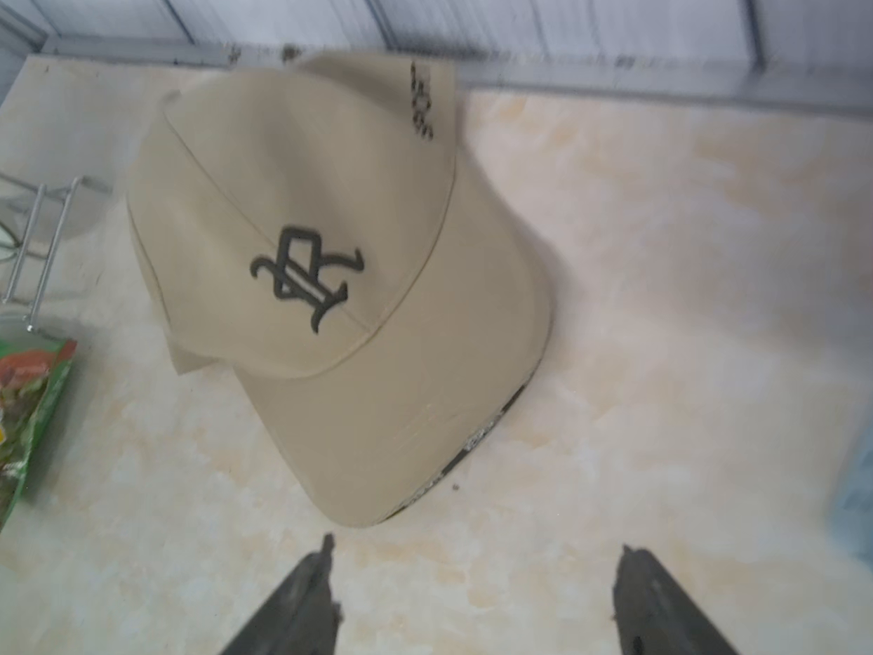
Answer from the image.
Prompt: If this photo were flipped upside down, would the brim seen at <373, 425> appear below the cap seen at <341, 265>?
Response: No

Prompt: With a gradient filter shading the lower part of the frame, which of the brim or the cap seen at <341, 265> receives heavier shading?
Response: The brim

